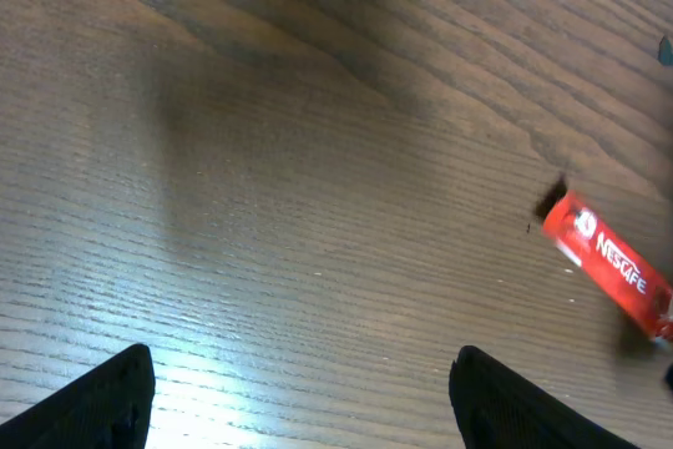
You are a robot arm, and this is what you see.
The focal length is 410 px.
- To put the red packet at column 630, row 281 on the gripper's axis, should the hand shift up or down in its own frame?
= down
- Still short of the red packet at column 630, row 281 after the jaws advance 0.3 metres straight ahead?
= No
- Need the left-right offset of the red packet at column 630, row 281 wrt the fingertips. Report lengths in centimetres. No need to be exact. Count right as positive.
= 19
